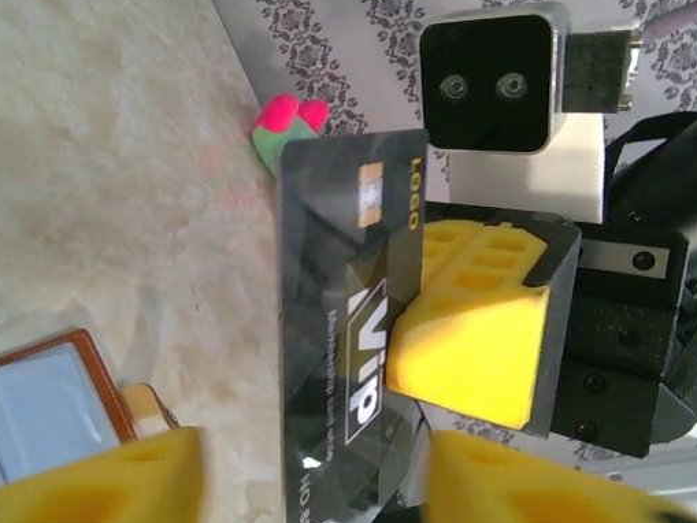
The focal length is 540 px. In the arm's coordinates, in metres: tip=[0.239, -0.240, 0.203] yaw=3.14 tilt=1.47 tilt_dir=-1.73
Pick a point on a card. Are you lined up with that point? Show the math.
Card: pixel (349, 189)
Going straight down, the gripper lands at: (316, 455)
Gap right in the picture ≈ -0.029 m (measured in the arm's xy plane; from this camera angle, the point appears right of the landing spot)
Gap up in the picture ≈ 0.027 m
Picture right, in the arm's axes = (cos(yaw), sin(yaw)) = (cos(3.14), sin(3.14)) = (-1.000, 0.002)
Picture up, in the arm's axes = (-sin(yaw), cos(yaw)) = (-0.002, -1.000)
Move = gap right × picture right + gap up × picture up = -0.029 × (-1.000, 0.002) + 0.027 × (-0.002, -1.000) = (0.029, -0.027) m
Goal = tip + move = (0.239, -0.240) + (0.029, -0.027) = (0.268, -0.267) m
Length of the move = √(0.029² + (-0.027)²) = 0.040 m
Lined up (within 0.02 m)? 0.040 ≥ 0.02, so no
